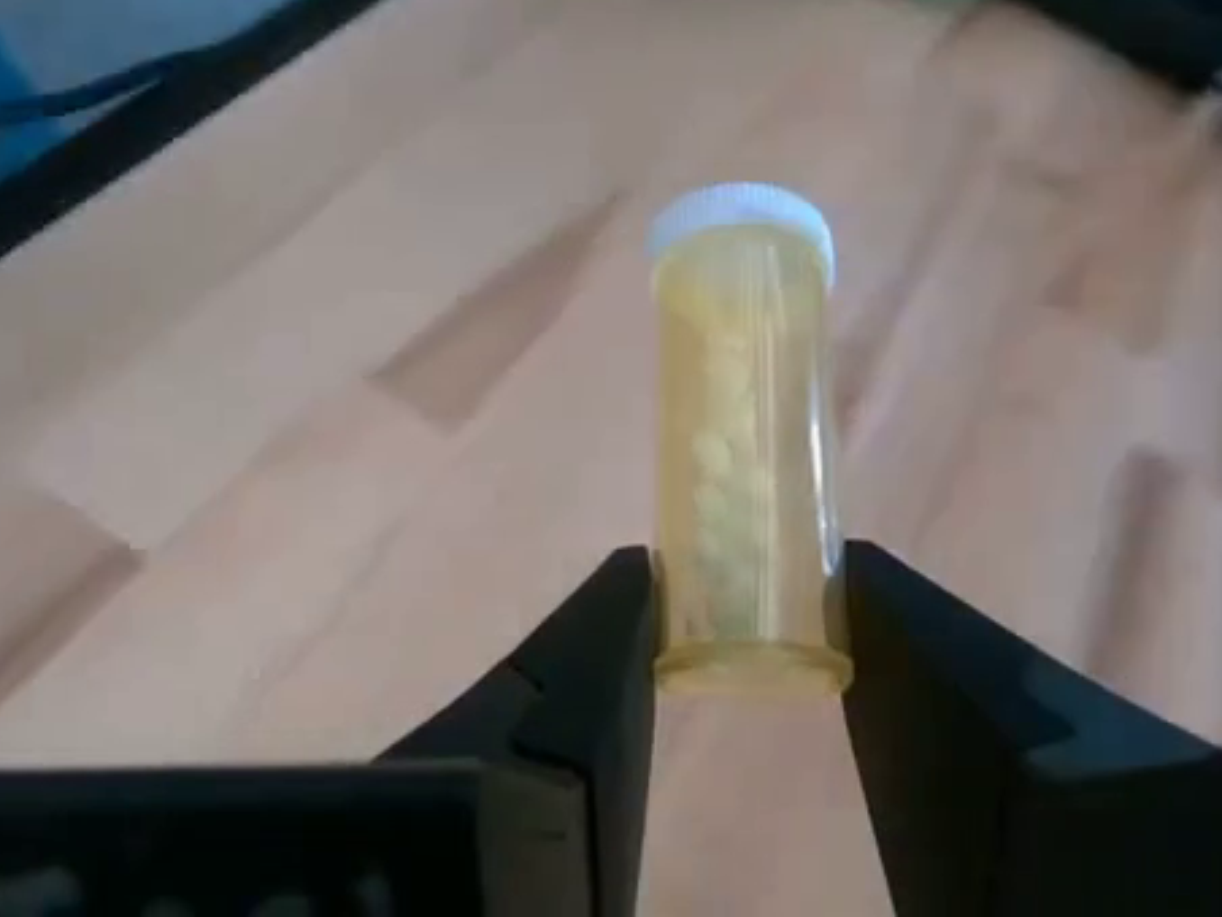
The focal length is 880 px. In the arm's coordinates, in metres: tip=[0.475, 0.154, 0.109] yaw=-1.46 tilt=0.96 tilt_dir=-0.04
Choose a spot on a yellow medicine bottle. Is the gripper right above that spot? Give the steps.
Yellow medicine bottle: pixel (739, 442)
Spot straight below the gripper: (751, 578)
Gap right in the image ≈ -0.006 m
Gap up in the image ≈ 0.010 m
Image right, in the arm's axes = (cos(yaw), sin(yaw)) = (cos(-1.46), sin(-1.46)) = (0.111, -0.994)
Image up, in the arm's axes = (-sin(yaw), cos(yaw)) = (0.994, 0.111)
Move = gap right × image right + gap up × image up = -0.006 × (0.111, -0.994) + 0.010 × (0.994, 0.111) = (0.009, 0.007) m
New position = tip + move = (0.475, 0.154) + (0.009, 0.007) = (0.484, 0.161) m
Distance to move = √(0.009² + 0.007²) = 0.011 m
Lined up (within 0.02 m)? 0.011 < 0.02, so yes
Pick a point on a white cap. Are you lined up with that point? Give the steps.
White cap: pixel (739, 217)
Spot straight below the gripper: (751, 578)
Gap right in the image ≈ -0.005 m
Gap up in the image ≈ 0.043 m
Image right, in the arm's axes = (cos(yaw), sin(yaw)) = (cos(-1.46), sin(-1.46)) = (0.111, -0.994)
Image up, in the arm's axes = (-sin(yaw), cos(yaw)) = (0.994, 0.111)
Move = gap right × image right + gap up × image up = -0.005 × (0.111, -0.994) + 0.043 × (0.994, 0.111) = (0.042, 0.010) m
New position = tip + move = (0.475, 0.154) + (0.042, 0.010) = (0.517, 0.164) m
Distance to move = √(0.042² + 0.010²) = 0.043 m
Lined up (within 0.02 m)? 0.043 ≥ 0.02, so no
